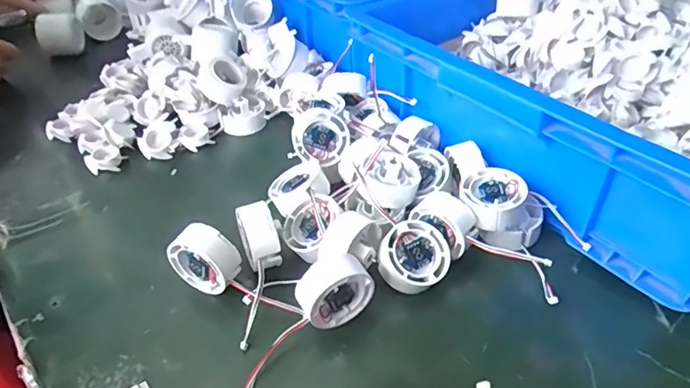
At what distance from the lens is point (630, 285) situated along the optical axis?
0.399m

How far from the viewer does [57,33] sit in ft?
2.418

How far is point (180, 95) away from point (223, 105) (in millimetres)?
49

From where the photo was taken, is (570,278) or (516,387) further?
(570,278)

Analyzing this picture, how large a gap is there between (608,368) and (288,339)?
8.94 inches

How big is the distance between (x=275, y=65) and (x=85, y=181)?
25.7 centimetres

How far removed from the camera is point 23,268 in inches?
17.54

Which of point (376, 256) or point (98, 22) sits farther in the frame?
point (98, 22)

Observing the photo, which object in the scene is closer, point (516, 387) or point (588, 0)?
point (516, 387)

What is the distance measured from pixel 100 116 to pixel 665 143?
0.603 metres

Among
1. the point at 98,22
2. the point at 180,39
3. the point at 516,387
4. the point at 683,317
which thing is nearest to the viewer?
the point at 516,387

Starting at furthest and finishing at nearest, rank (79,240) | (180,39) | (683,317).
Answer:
1. (180,39)
2. (79,240)
3. (683,317)

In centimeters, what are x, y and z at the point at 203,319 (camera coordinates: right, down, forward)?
(-10.9, 9.7, 39.5)

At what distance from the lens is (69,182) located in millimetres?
512

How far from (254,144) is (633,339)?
16.93 inches

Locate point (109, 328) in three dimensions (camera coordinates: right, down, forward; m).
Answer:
(-0.180, 0.103, 0.391)

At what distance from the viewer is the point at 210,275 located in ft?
1.296

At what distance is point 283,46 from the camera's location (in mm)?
638

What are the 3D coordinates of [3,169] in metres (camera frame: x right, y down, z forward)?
(-0.358, -0.026, 0.537)

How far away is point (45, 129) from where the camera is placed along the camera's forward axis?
58.5 centimetres

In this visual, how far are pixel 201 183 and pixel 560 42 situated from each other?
1.378 ft

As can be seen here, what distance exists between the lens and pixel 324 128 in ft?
1.610

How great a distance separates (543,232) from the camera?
0.453 m
